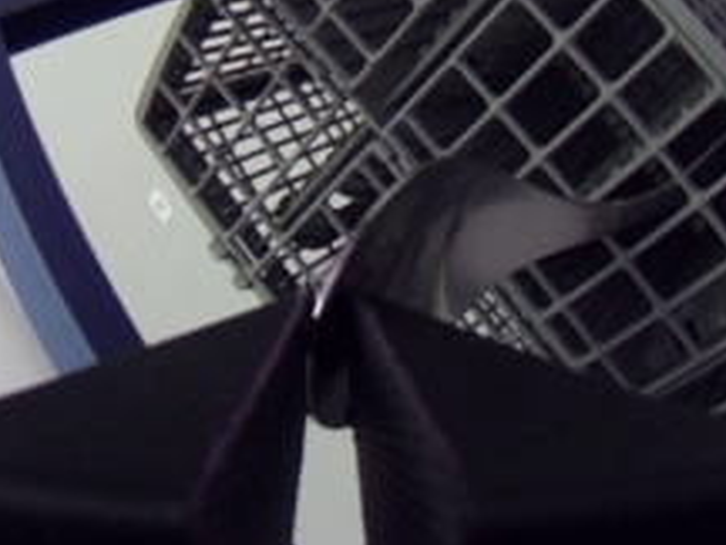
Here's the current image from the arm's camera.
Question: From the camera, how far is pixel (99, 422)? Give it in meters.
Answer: It's about 0.056 m away.

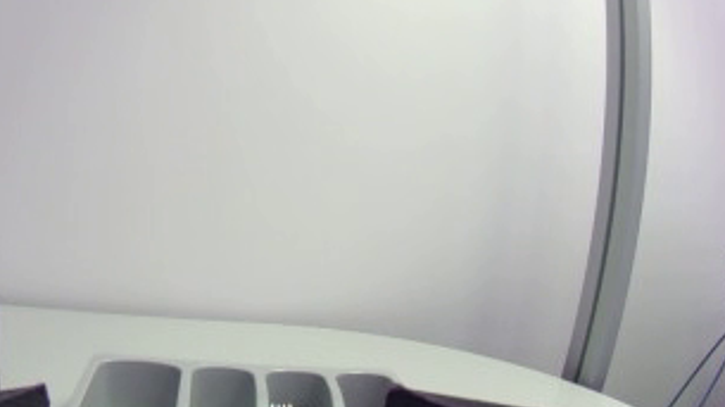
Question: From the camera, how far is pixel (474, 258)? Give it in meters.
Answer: It's about 0.904 m away.

